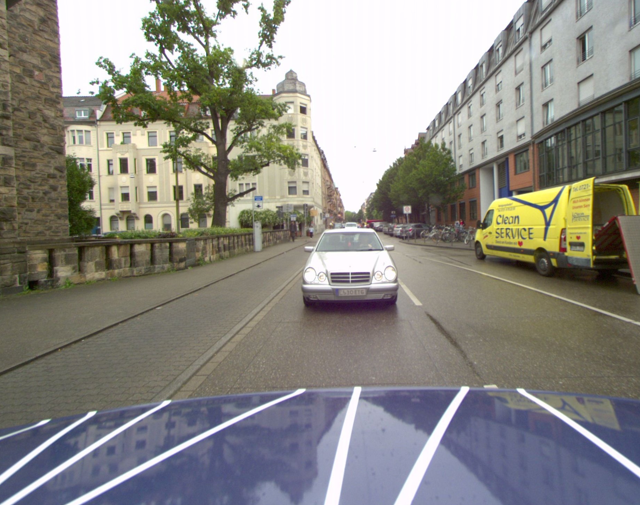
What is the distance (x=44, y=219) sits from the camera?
11063 mm

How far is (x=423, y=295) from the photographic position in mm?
7180

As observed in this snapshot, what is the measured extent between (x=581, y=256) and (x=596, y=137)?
13.6 metres

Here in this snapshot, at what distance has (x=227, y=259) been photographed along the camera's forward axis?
15.3 meters

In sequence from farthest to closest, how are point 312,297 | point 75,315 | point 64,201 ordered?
point 64,201 → point 75,315 → point 312,297

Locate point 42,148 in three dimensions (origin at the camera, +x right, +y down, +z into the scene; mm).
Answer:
(-8546, -3321, 10935)

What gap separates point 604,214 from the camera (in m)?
7.88

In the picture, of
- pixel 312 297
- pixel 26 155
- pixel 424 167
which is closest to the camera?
pixel 312 297

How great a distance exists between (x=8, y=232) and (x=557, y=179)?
24.9 m

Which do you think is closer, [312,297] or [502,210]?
[312,297]

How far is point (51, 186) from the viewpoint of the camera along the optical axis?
11178mm

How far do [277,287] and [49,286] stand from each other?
5224mm

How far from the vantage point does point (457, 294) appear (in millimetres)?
7081

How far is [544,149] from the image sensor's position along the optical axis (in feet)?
65.9

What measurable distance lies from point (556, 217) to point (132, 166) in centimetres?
4744

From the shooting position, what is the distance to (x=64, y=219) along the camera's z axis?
37.6ft

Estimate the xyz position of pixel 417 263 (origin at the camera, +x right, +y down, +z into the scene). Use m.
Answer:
(4.11, 0.43, 12.74)

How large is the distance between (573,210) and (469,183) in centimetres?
3213

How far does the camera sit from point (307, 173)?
41625mm

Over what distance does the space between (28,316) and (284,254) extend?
12.0 m

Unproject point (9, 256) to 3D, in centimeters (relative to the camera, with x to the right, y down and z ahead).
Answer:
(-662, 4, 785)

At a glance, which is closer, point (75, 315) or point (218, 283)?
point (75, 315)

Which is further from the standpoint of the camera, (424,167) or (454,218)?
(454,218)
